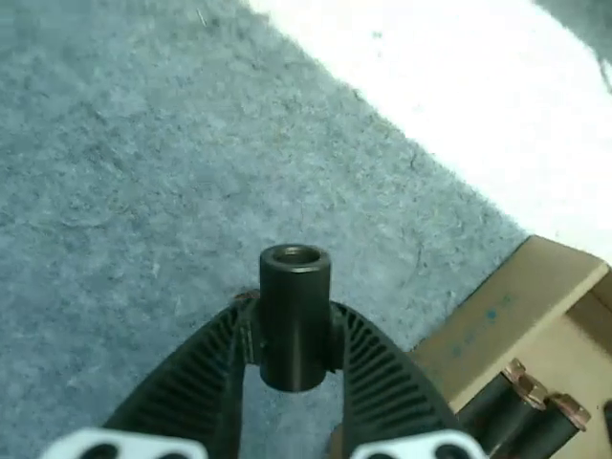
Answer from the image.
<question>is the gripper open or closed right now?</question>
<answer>it's closed around a dark cylinder.</answer>
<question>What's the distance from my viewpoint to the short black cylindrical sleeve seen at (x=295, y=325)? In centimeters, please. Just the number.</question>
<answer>10.5</answer>
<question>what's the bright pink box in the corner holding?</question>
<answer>the box is tan, not pink</answer>
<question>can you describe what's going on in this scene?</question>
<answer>a gripper with black ridged fingers is holding a dark hollow cylinder over a mottled blue-grey surface. at the lower right there's a cardboard box with dark cylindrical parts that have coppery hex-shaped ends. a bright white area fills the upper right.</answer>
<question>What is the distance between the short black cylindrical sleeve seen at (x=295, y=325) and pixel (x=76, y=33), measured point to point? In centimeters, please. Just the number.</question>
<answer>17.4</answer>
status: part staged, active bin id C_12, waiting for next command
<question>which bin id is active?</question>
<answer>C_12</answer>
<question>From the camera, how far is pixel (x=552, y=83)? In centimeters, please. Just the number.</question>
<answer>20.8</answer>
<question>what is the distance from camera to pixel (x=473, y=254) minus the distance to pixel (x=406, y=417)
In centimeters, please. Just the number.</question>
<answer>13.8</answer>
